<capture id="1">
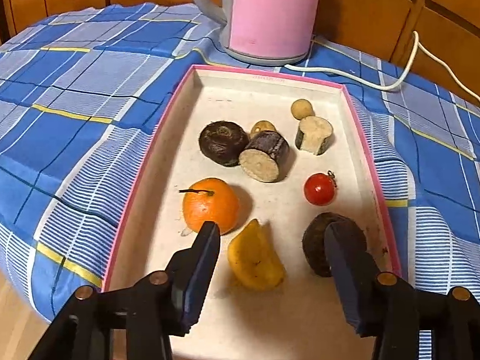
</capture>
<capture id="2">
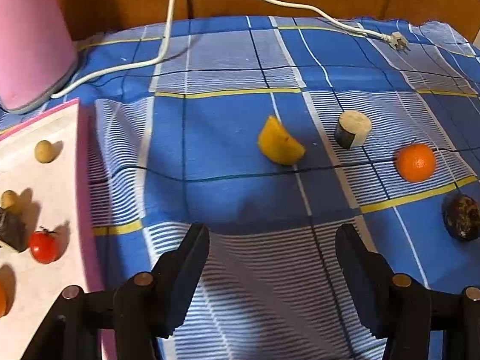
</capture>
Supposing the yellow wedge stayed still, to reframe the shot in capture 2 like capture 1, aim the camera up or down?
Up

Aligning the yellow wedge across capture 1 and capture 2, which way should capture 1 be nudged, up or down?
Up

